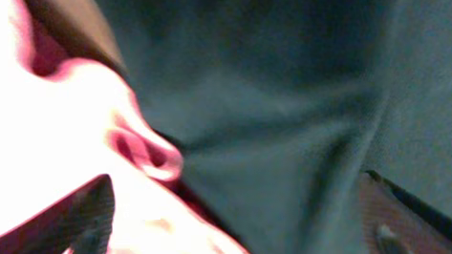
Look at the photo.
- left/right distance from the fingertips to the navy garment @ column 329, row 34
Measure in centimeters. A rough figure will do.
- Just about 4 cm right.
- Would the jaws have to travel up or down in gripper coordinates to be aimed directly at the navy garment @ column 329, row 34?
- It's up in the gripper's frame.
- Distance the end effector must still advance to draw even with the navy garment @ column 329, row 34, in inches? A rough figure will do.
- Close to 2 in.
